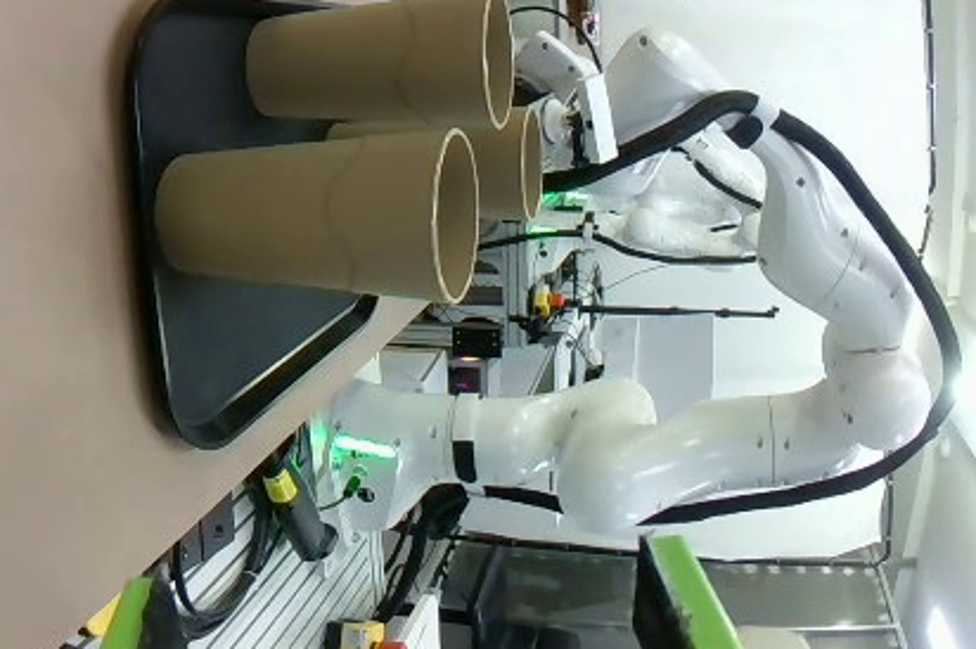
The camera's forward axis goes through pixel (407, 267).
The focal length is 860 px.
Q: Measured from the camera, what are the coordinates of the cup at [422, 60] along x right, y down, z forward? Please use centimeters.
A: (0.6, -11.7, 47.6)
